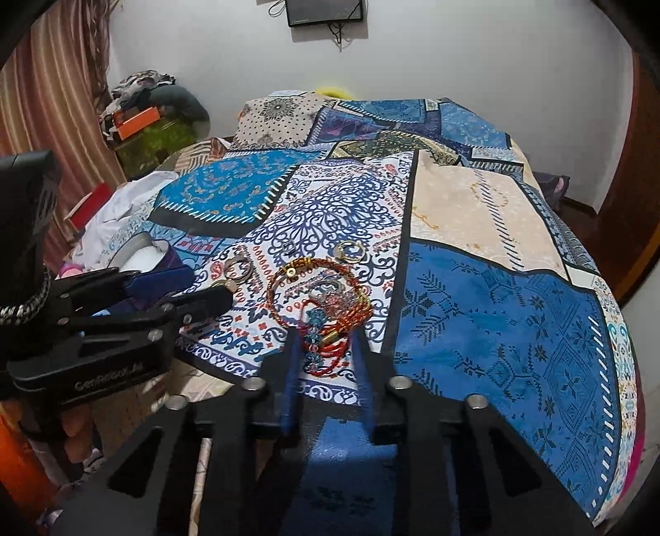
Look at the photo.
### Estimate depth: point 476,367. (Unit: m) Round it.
Around 0.10 metres.

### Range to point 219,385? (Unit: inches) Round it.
4 inches.

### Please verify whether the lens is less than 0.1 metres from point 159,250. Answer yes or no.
No.

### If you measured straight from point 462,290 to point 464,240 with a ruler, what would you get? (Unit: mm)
About 66 millimetres.

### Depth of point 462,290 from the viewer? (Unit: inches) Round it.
5 inches from the camera.

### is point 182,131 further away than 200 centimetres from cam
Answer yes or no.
No.

